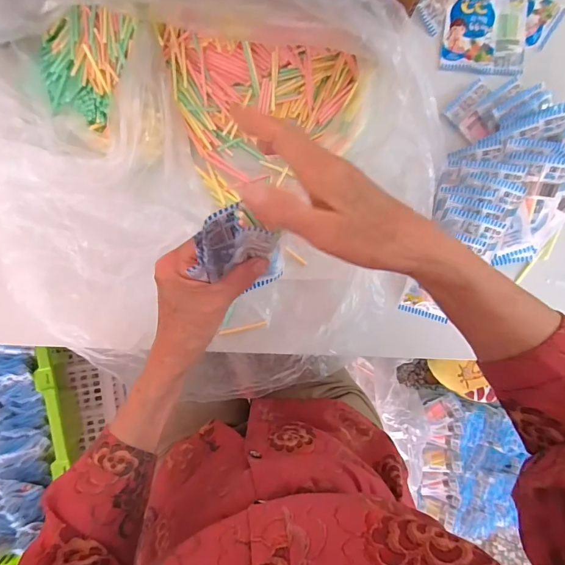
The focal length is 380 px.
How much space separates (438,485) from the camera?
0.949m

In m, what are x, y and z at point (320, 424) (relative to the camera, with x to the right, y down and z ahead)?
(0.050, 0.192, 0.498)

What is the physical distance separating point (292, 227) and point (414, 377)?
1048 mm

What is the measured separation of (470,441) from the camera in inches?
37.16

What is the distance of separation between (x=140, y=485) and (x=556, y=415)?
0.328 meters

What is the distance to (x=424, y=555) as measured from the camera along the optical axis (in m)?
0.235

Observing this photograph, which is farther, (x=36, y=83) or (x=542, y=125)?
(x=542, y=125)

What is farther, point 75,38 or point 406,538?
point 75,38

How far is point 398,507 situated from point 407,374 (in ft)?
2.920

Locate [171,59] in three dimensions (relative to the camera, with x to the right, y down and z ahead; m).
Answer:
(-0.127, -0.250, 0.446)

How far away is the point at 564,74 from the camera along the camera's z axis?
0.540 metres

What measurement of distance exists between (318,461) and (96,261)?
0.317 m

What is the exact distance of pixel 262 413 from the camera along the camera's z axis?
1.735 feet

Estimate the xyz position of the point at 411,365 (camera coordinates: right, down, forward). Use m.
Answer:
(0.390, 0.260, 1.168)

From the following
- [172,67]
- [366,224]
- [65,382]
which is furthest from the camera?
[65,382]

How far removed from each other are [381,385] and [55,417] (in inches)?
27.62

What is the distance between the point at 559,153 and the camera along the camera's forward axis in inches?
18.10

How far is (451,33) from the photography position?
0.525m

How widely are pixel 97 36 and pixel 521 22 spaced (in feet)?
1.691

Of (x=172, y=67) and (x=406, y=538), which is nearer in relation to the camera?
(x=406, y=538)

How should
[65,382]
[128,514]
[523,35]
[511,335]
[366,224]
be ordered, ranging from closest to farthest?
[366,224] → [511,335] → [128,514] → [523,35] → [65,382]

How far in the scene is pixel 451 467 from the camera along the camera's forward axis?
0.946 m

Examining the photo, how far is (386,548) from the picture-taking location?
9.79 inches
